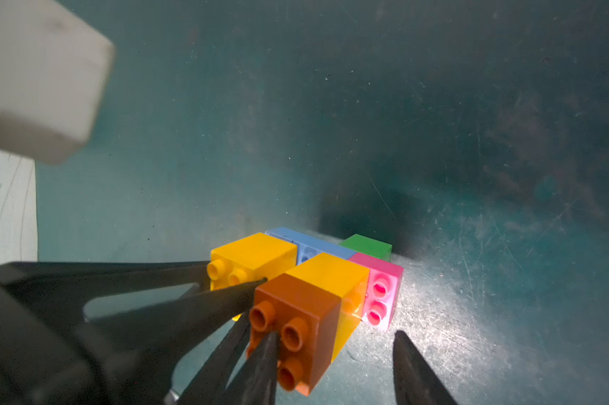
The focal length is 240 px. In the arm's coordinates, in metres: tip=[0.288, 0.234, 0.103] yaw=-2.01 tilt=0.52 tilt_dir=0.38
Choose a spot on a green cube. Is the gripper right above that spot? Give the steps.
Green cube: at (375, 246)
Where the gripper would land: (329, 348)
Gap right in the image ≈ 0.002 m
Gap up in the image ≈ 0.021 m
Image right, in the arm's axes = (cos(yaw), sin(yaw)) = (cos(-2.01), sin(-2.01)) = (-0.425, -0.905)
Image up, in the arm's axes = (-sin(yaw), cos(yaw)) = (0.905, -0.425)
Move = gap right × image right + gap up × image up = 0.002 × (-0.425, -0.905) + 0.021 × (0.905, -0.425) = (0.018, -0.011) m
New position = tip + move = (0.288, 0.234) + (0.018, -0.011) = (0.306, 0.223) m
Length of the move = √(0.018² + (-0.011)²) = 0.021 m
Lined up (within 0.02 m)? 0.021 ≥ 0.02, so no
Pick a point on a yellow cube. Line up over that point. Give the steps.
Yellow cube: at (258, 256)
Where the gripper would land: (329, 348)
Gap right in the image ≈ -0.042 m
Gap up in the image ≈ 0.027 m
Image right, in the arm's axes = (cos(yaw), sin(yaw)) = (cos(-2.01), sin(-2.01)) = (-0.425, -0.905)
Image up, in the arm's axes = (-sin(yaw), cos(yaw)) = (0.905, -0.425)
Move = gap right × image right + gap up × image up = -0.042 × (-0.425, -0.905) + 0.027 × (0.905, -0.425) = (0.042, 0.027) m
New position = tip + move = (0.288, 0.234) + (0.042, 0.027) = (0.330, 0.261) m
Length of the move = √(0.042² + 0.027²) = 0.050 m
Lined up before moving (within 0.02 m)? 0.050 ≥ 0.02, so no
